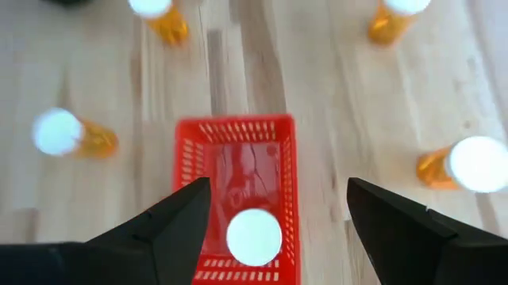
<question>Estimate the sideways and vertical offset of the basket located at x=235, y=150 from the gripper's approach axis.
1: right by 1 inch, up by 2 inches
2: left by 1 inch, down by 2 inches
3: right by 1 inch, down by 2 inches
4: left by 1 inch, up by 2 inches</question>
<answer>2</answer>
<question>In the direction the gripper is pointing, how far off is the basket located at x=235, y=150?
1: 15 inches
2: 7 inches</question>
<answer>2</answer>
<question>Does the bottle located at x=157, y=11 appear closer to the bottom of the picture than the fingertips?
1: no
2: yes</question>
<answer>1</answer>
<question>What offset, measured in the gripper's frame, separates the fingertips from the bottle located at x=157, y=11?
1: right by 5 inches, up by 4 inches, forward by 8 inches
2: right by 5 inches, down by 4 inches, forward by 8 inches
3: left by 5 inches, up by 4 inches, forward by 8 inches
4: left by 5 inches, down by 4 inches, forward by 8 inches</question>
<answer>3</answer>
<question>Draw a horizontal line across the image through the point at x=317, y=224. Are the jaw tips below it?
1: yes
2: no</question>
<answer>2</answer>
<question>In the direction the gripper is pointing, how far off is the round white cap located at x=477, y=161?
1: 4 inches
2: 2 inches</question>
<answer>1</answer>
